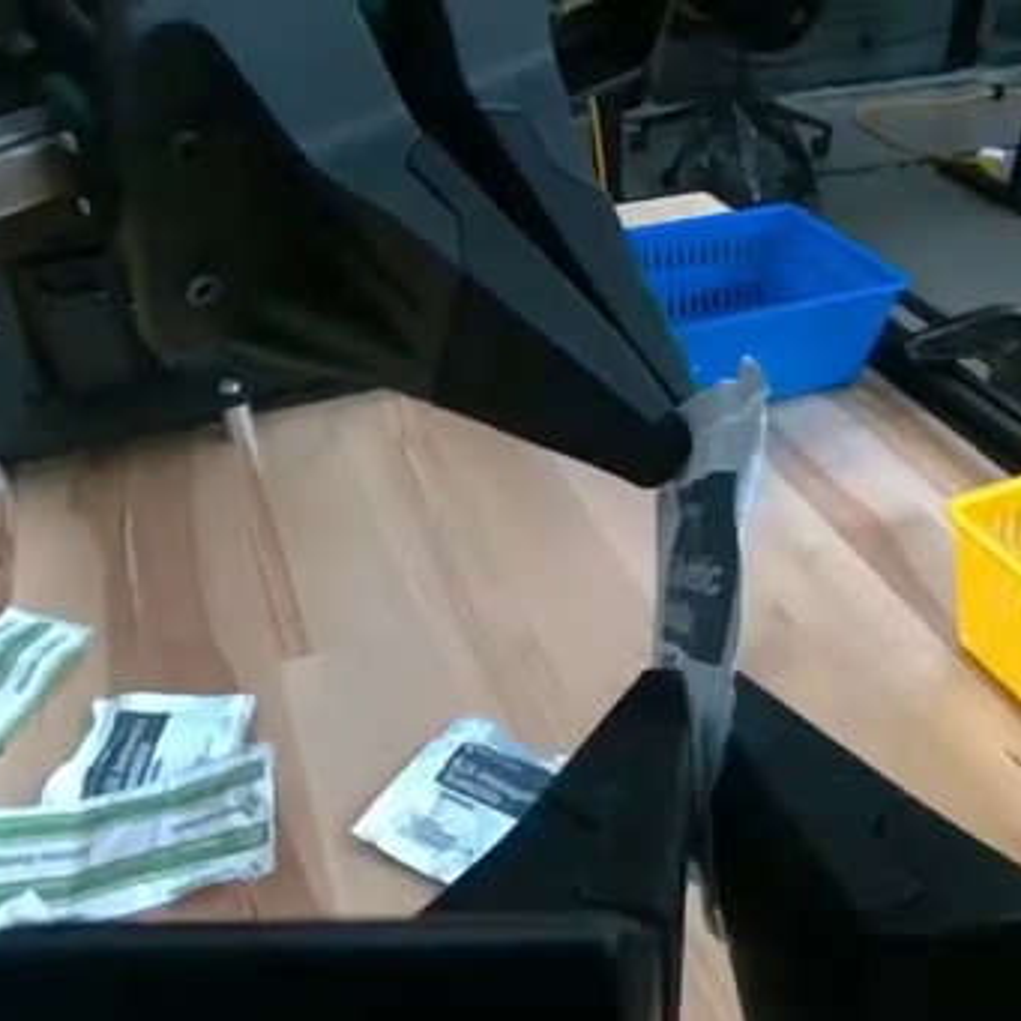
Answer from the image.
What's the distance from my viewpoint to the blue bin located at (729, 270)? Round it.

22 inches.

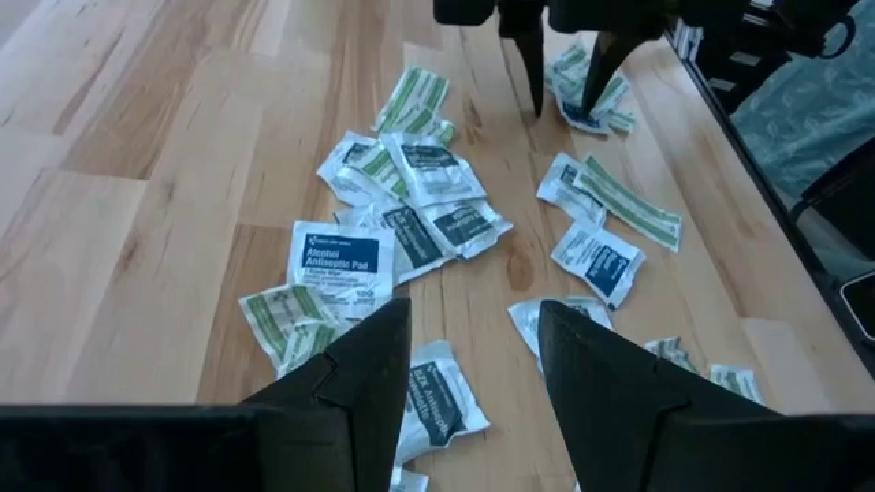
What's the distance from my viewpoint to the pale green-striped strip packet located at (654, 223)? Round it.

12 inches.

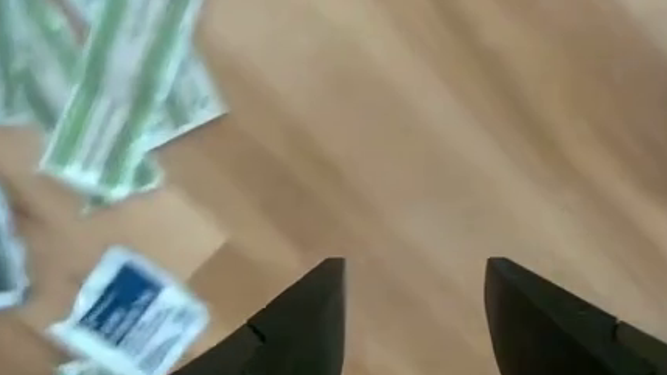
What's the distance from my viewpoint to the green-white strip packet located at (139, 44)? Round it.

7 inches.

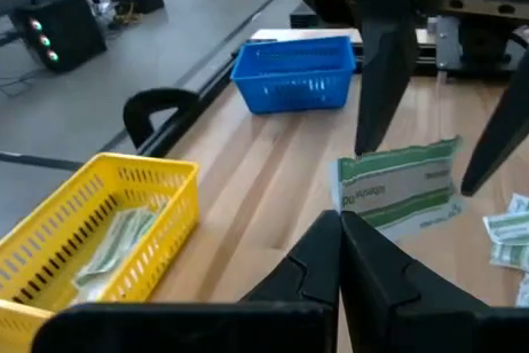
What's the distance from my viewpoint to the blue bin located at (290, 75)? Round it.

18 inches.

